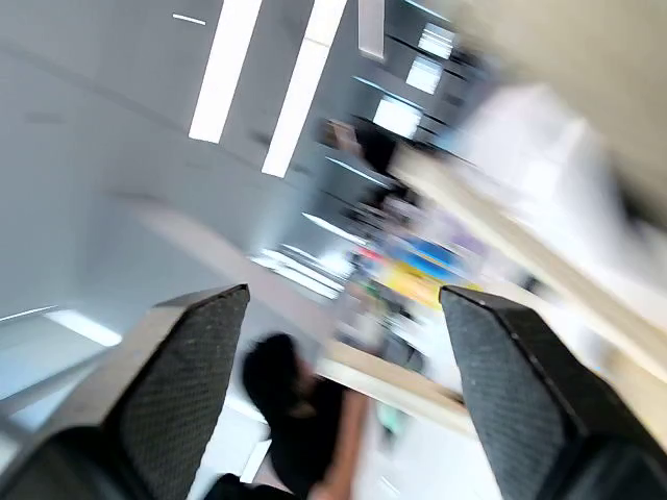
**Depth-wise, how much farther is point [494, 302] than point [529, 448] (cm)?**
2.1

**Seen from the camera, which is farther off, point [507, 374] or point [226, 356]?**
point [226, 356]

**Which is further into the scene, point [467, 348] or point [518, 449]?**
point [467, 348]

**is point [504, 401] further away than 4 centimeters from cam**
yes

